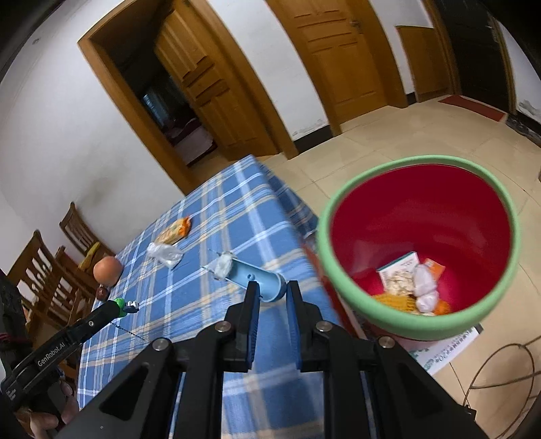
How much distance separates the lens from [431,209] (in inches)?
10.21

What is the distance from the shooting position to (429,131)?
3.514 ft

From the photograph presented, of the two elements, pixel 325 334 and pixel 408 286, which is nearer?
pixel 325 334

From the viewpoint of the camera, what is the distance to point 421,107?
1337 mm

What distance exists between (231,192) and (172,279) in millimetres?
177

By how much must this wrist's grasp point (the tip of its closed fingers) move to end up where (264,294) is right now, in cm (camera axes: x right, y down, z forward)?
(-0.6, 0.4, 0.7)

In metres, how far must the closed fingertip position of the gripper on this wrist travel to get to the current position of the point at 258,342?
0.059

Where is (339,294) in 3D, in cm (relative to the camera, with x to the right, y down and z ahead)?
(6.2, 5.4, 17.6)

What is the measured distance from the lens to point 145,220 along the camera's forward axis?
163.1cm

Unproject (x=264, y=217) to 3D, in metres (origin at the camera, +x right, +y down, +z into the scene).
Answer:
(-0.008, -0.021, 0.258)

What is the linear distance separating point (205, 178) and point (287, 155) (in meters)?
1.196

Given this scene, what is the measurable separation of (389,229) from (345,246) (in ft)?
0.371

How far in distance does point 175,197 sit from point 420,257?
1705 mm

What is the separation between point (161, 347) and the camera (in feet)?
0.199

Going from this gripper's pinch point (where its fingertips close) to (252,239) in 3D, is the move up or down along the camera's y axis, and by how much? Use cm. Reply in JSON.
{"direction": "up", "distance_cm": 3.0}

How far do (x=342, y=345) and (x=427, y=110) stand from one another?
2230 millimetres

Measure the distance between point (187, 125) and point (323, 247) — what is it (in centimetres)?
390.7

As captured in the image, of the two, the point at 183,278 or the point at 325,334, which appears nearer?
the point at 325,334

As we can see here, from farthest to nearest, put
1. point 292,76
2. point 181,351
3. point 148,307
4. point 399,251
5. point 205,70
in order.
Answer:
point 205,70
point 292,76
point 399,251
point 148,307
point 181,351

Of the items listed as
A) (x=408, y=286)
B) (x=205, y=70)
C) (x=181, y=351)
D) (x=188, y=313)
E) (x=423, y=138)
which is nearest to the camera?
(x=181, y=351)

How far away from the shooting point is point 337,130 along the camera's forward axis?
1539 mm

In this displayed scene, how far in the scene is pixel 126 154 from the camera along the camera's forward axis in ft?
4.071

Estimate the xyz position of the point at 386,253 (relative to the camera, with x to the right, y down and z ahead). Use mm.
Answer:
(220, 36, 351)

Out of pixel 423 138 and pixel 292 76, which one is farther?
pixel 292 76

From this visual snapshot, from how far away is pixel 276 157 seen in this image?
177.0 centimetres

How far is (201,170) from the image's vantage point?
2.723 meters

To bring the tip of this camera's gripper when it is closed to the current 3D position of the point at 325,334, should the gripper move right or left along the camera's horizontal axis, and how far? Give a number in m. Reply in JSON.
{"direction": "right", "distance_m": 0.020}
